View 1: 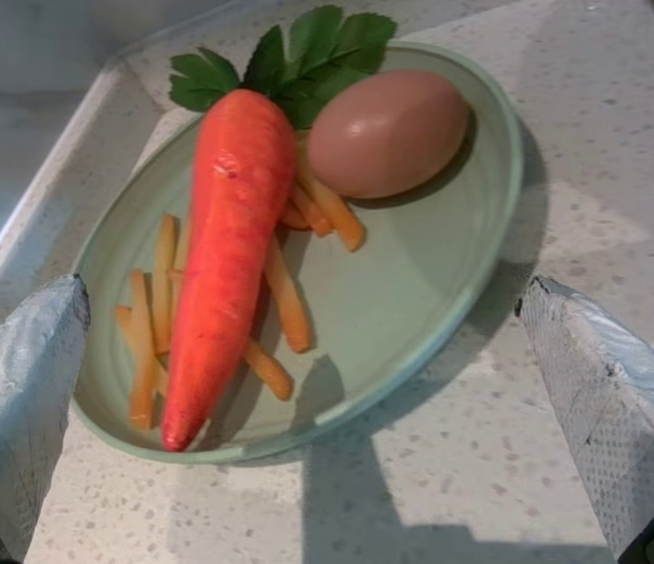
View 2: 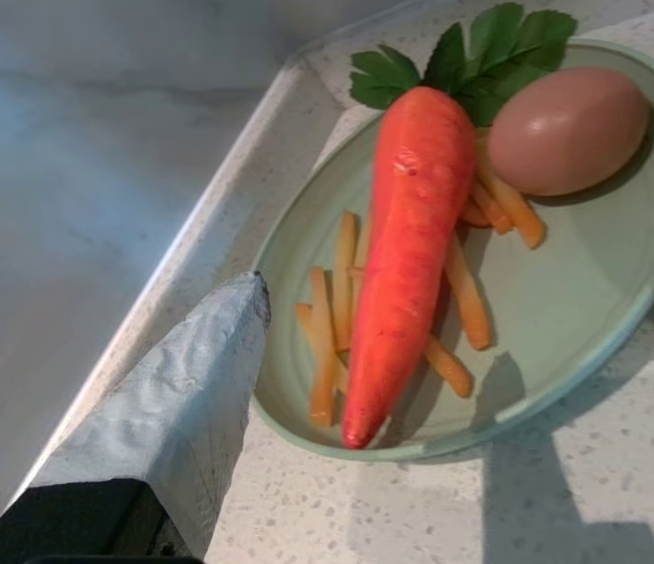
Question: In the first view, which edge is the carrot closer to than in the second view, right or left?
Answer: left

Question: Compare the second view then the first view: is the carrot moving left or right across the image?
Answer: left

